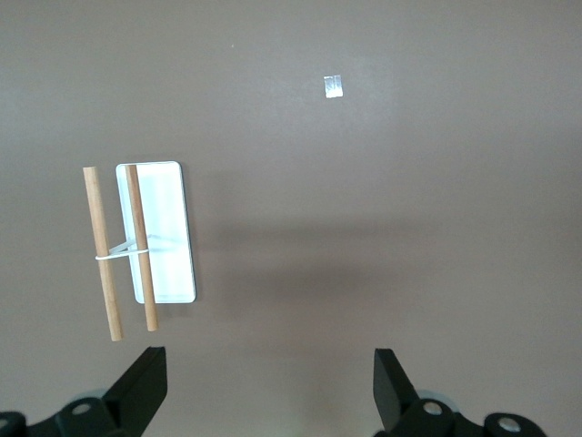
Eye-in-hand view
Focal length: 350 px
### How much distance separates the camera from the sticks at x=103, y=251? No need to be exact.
459 mm

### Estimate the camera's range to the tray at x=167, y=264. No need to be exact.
595 mm

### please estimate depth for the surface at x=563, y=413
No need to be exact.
605 mm

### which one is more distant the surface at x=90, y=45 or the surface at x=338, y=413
the surface at x=338, y=413

